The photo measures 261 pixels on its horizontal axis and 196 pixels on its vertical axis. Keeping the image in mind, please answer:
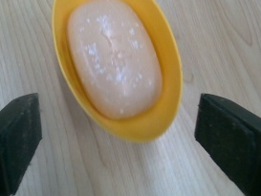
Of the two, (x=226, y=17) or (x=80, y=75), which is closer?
(x=80, y=75)

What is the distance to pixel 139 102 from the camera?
142mm

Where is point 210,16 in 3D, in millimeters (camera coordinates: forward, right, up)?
(205, 74, 76)

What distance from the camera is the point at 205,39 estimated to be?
20.2 centimetres

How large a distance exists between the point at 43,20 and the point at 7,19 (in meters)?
0.037

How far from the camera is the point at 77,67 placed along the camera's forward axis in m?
0.136

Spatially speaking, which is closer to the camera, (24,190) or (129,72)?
(129,72)

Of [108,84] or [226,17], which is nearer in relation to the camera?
[108,84]

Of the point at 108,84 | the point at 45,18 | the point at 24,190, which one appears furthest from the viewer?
the point at 45,18

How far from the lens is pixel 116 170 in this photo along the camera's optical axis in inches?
7.04

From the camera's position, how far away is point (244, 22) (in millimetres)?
207

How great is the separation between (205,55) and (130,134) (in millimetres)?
110

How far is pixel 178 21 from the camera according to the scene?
20.2cm

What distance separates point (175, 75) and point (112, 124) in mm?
53

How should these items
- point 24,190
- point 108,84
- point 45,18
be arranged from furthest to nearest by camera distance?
point 45,18
point 24,190
point 108,84

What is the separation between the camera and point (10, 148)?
0.065 metres

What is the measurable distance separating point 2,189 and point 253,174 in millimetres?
82

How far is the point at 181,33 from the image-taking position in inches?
7.90

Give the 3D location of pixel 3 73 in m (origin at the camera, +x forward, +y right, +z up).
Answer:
(0.181, -0.120, 0.023)

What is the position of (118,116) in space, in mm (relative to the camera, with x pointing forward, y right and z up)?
(141, -9, -12)

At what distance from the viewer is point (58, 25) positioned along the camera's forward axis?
0.447ft

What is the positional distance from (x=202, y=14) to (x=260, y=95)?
0.292 ft

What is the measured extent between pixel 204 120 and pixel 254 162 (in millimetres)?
28
